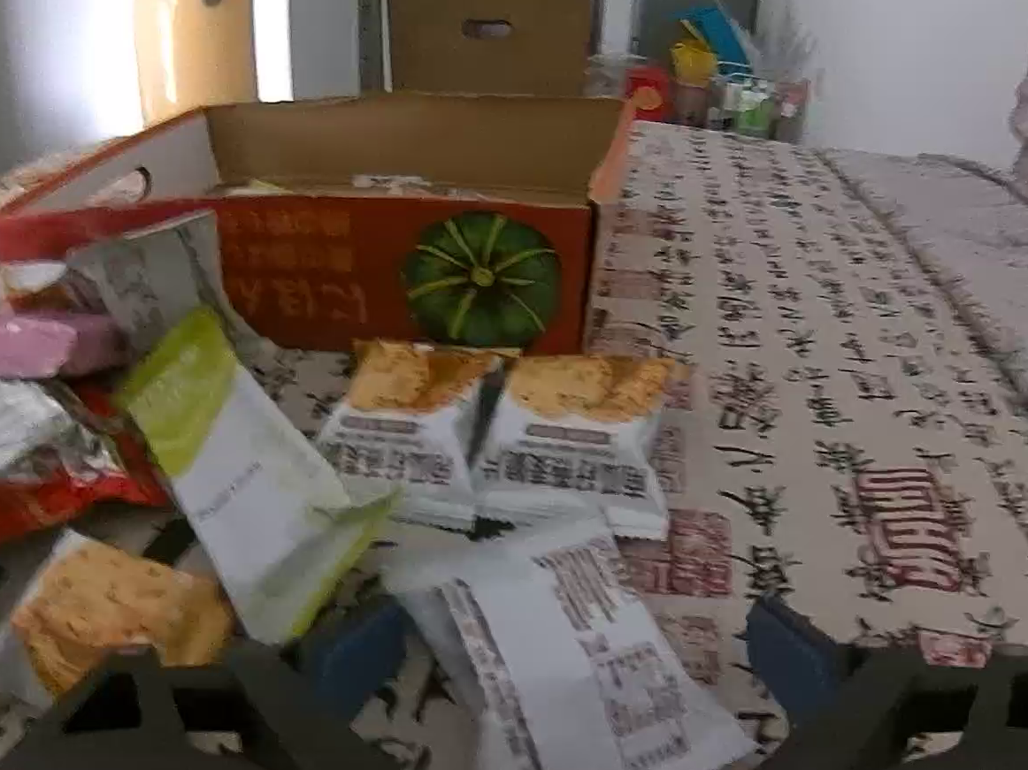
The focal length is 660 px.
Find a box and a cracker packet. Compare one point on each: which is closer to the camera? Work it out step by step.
Box: at (460, 34), depth ≈ 103.4 cm
Cracker packet: at (573, 425), depth ≈ 19.3 cm
Compare the depths: 19.3 < 103.4
Closer: cracker packet
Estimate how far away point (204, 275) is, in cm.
21.3
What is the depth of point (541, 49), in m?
1.08
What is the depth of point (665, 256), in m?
0.35
